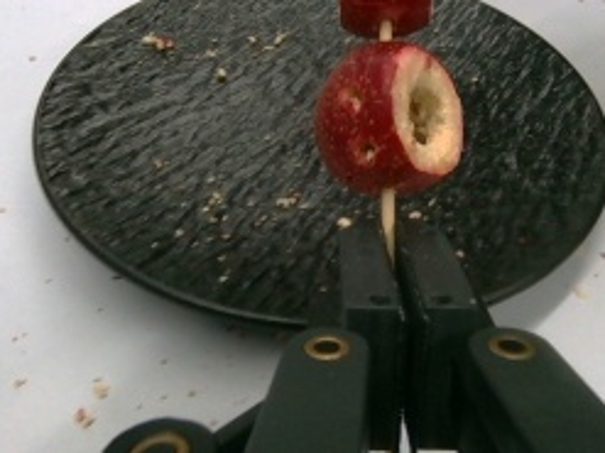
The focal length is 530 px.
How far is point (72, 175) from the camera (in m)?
0.168
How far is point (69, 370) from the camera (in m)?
0.148
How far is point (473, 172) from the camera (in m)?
0.193
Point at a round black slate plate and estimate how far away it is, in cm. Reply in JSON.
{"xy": [194, 192], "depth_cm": 17.7}
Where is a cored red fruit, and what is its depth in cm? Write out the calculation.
Pixel: (388, 113)
Edges: (389, 42), (389, 187)
Size in the image = 187 - 42 = 145 px
Physical size ~ 2.3 cm
Depth = focal length * physical size / size in the image = 530 * 2.3 / 145 = 8.4 cm
